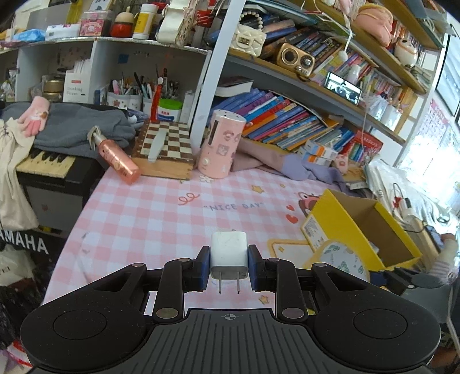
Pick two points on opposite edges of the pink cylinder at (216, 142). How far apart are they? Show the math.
Physical size ≈ 7.5 cm
Edges: (205, 139), (235, 149)
Apparent size = sqrt((235 - 205)^2 + (149 - 139)^2) = 32 px
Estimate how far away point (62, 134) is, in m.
0.387
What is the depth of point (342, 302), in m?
0.060
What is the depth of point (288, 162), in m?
0.657
